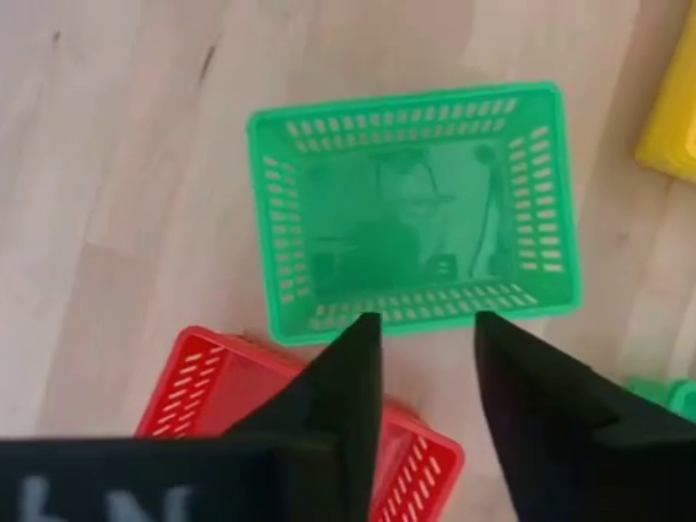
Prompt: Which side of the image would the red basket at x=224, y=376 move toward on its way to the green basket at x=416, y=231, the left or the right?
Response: right

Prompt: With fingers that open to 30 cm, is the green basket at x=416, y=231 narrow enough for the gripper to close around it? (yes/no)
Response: Yes

